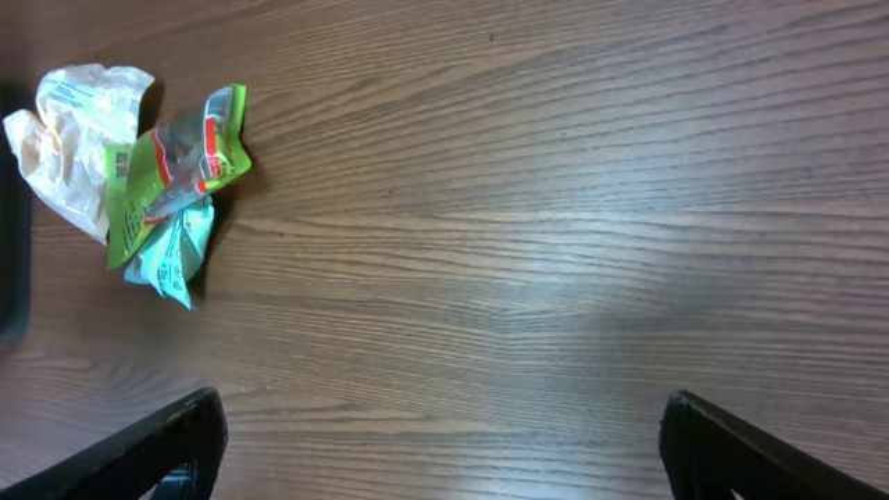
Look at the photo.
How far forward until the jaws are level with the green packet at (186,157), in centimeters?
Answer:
34.1 cm or so.
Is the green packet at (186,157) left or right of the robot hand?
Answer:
Easy: left.
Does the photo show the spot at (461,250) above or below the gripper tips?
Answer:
The spot at (461,250) appears above the gripper tips in the photo.
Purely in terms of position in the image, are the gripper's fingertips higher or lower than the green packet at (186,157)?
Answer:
The gripper's fingertips are lower in the image.
